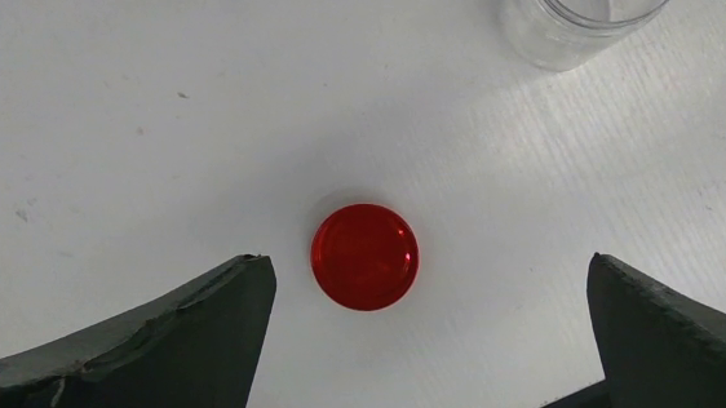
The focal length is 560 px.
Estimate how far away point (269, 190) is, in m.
0.34
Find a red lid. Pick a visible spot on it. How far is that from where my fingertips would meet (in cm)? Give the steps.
Where the fingertips would meet: at (427, 268), depth: about 14.9 cm
Red lid: at (366, 244), depth: about 33.8 cm
Forward = object depth - fingertip depth = 33.8 - 14.9 = 18.9 cm
Right of the fingertips: about -3.9 cm
Down from the fingertips: about 0.9 cm
Total distance = sqrt(forward^2 + right^2 + down^2) = sqrt(18.9^2 + (-3.9)^2 + 0.9^2) = 19.3 cm
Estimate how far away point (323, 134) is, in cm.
34.0
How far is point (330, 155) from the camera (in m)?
0.34
